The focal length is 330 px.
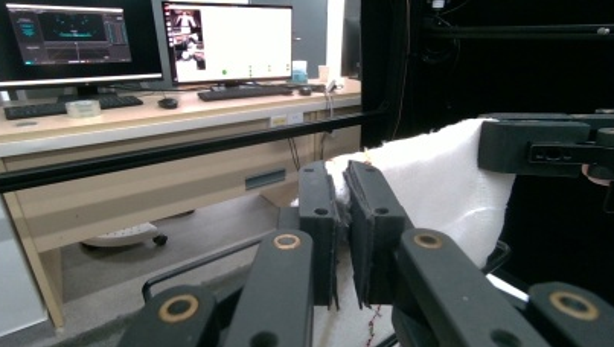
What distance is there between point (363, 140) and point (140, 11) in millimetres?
1103

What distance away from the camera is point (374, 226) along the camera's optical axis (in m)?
0.079

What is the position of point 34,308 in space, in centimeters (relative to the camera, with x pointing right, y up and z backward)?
(-94.8, -46.9, -113.1)

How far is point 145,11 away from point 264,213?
1.204 meters

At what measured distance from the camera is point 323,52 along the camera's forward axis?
494.7 cm

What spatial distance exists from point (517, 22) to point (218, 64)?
1227 millimetres

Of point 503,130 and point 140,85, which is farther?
point 140,85

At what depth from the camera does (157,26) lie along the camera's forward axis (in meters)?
1.458

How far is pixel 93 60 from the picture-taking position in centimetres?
134.2

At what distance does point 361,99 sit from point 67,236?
122.5cm

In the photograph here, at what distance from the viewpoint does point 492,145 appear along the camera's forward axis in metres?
0.156

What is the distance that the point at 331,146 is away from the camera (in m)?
1.713

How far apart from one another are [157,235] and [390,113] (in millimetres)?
1287

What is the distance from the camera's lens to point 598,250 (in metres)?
1.027

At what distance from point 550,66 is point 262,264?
1331mm

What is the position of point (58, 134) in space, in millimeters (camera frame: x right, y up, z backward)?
(-779, 122, -1016)

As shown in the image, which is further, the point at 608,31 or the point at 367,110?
the point at 367,110

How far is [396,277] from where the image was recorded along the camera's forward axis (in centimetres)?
7.8

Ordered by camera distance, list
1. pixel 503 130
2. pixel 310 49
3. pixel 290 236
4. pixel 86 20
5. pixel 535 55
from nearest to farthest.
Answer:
pixel 290 236 → pixel 503 130 → pixel 535 55 → pixel 86 20 → pixel 310 49

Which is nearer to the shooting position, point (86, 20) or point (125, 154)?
point (125, 154)

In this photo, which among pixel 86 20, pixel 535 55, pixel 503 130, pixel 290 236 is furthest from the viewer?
pixel 86 20

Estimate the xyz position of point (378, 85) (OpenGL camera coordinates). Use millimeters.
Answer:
(297, 365, -1377)

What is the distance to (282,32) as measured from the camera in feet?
5.523
